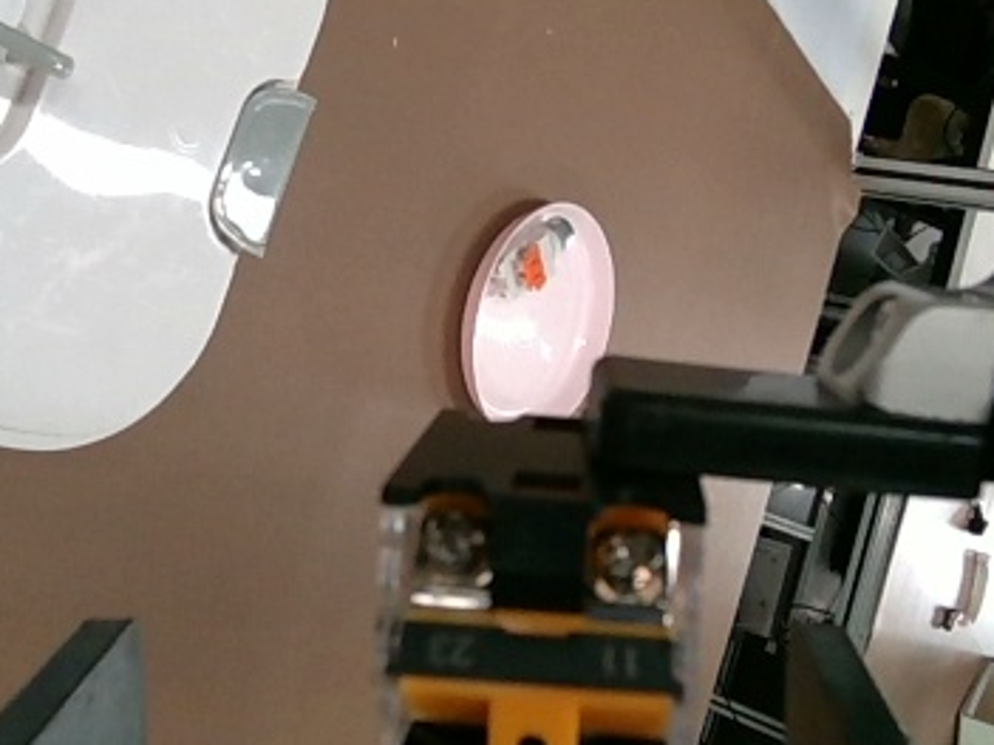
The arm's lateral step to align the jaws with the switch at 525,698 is 9 millimeters right.
